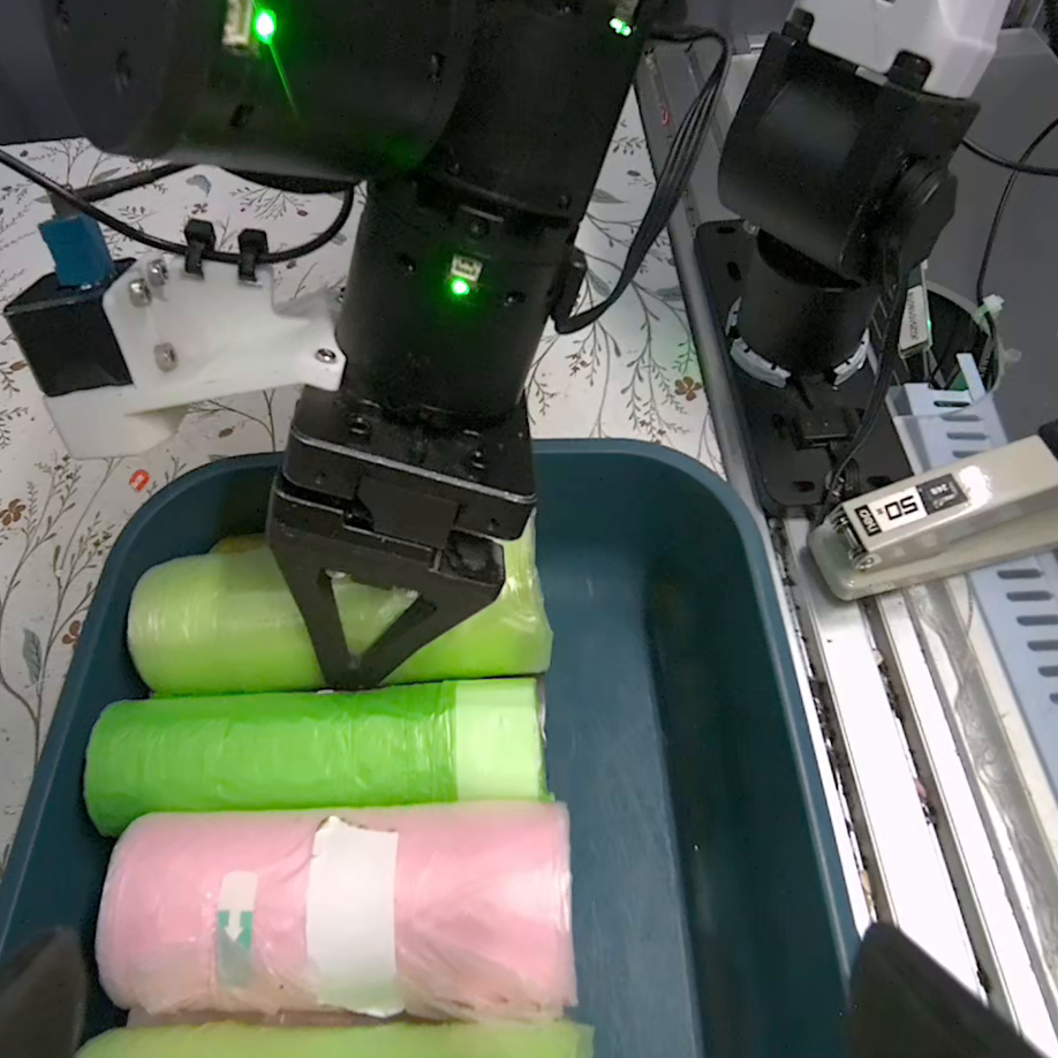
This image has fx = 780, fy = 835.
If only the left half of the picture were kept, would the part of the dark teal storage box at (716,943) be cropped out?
Yes.
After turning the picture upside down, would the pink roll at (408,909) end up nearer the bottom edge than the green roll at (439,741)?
No.
